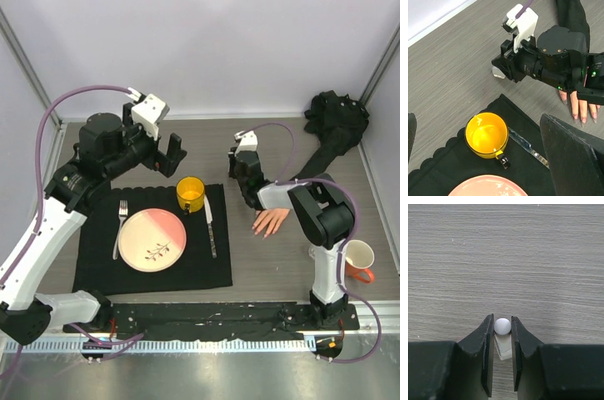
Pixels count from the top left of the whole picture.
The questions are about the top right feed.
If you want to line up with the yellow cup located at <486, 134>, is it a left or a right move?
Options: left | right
right
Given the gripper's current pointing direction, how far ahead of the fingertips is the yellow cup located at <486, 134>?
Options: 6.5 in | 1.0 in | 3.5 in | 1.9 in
6.5 in
